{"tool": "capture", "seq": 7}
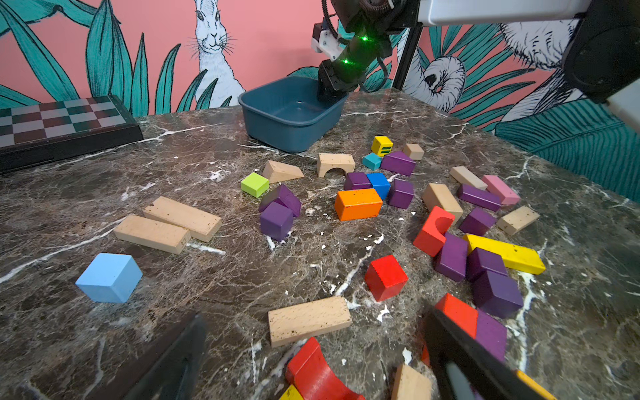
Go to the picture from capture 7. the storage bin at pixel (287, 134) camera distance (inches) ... 15.3
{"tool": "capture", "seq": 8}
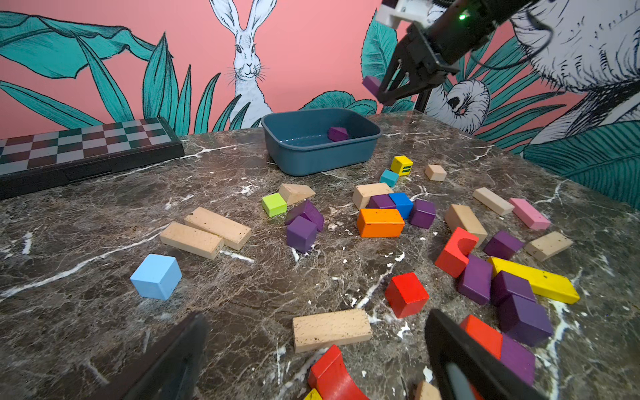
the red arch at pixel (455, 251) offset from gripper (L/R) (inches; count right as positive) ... 7.0
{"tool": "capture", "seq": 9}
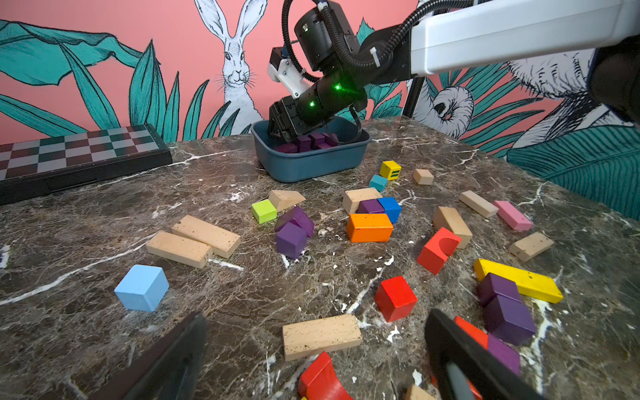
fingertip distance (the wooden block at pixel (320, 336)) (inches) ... 5.5
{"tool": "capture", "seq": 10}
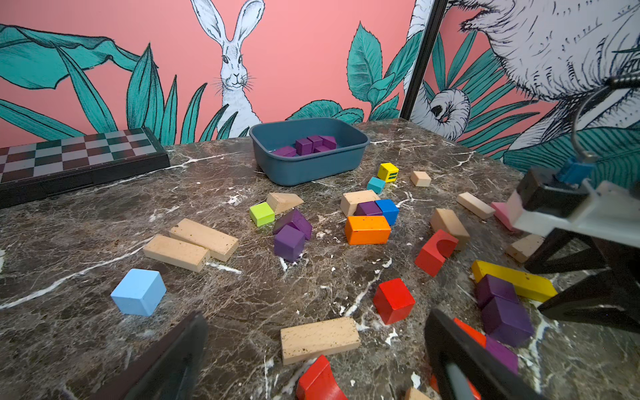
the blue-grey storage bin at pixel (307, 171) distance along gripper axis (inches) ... 13.3
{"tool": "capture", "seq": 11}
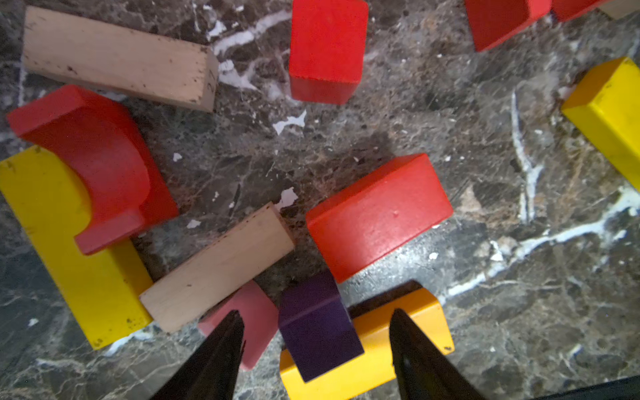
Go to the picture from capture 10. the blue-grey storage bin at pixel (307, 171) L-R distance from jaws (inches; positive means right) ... -0.5
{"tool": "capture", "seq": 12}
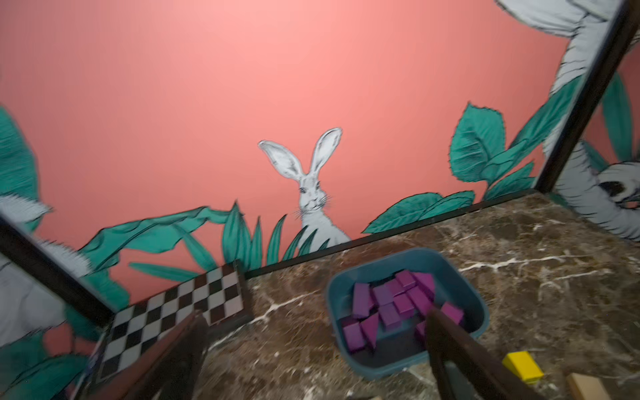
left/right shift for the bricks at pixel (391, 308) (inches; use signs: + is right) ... 5.5
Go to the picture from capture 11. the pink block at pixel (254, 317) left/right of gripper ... left
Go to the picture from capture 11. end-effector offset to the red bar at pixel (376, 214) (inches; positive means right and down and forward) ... (1.0, -1.5, 0.8)
